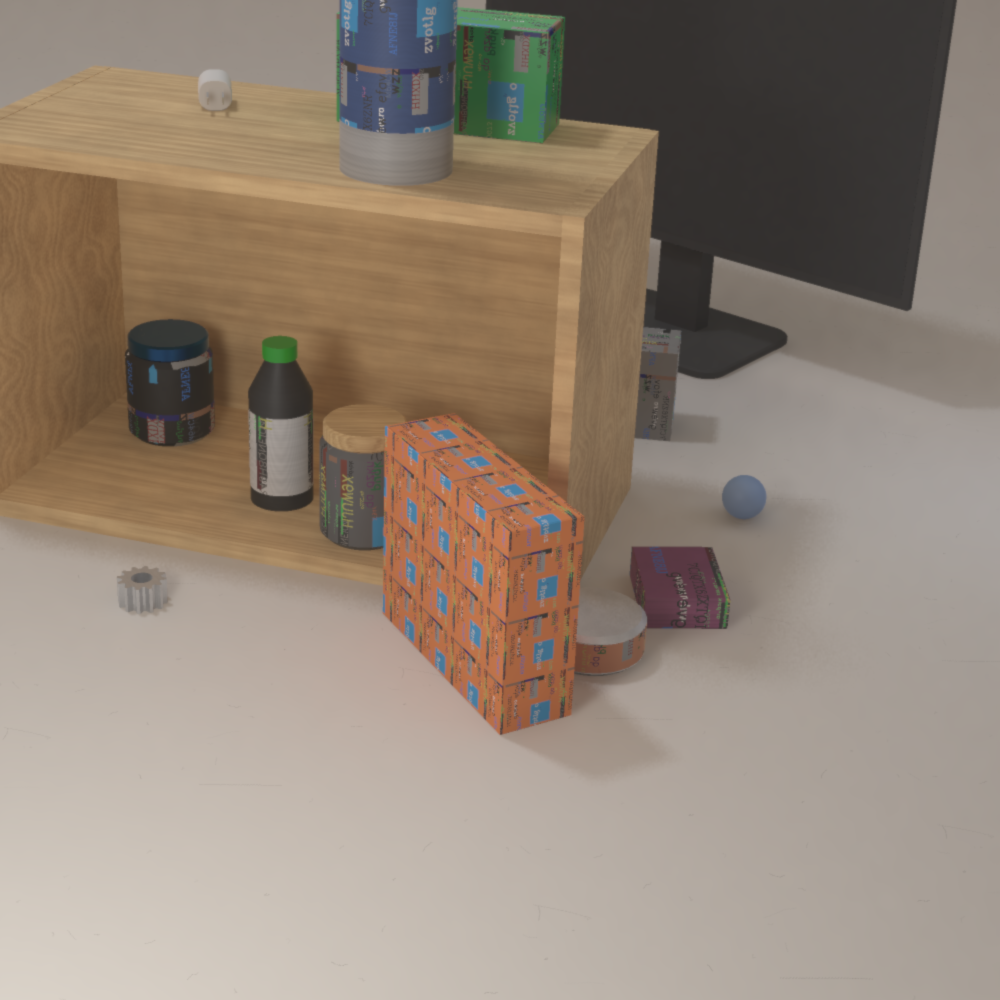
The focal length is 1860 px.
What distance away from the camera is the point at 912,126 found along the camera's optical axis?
70.62 inches

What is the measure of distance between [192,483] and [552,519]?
0.48 metres

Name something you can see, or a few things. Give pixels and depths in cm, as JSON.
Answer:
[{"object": "monitor", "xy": [766, 143], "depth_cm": 190.5}, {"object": "ball", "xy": [744, 497], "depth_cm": 164.8}]

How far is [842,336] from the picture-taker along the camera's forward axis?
6.853ft

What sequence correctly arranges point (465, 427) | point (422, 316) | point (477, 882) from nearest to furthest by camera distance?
point (477, 882) < point (465, 427) < point (422, 316)

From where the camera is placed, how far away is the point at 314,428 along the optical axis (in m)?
1.77

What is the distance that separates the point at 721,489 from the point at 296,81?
1551mm

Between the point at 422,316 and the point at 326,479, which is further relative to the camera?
the point at 422,316

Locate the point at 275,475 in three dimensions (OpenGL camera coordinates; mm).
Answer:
(-193, 21, -1598)

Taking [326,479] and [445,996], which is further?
[326,479]

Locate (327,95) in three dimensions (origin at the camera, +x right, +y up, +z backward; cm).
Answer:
(-15.2, 35.6, -163.4)

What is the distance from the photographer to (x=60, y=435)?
1.71 meters

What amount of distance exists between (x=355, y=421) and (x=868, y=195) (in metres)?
0.63

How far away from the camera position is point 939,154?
277.8 cm

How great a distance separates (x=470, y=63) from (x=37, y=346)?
1.522 ft

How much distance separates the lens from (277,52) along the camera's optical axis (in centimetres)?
319.0

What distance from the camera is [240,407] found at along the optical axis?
1.80 meters

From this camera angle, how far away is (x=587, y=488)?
5.001ft
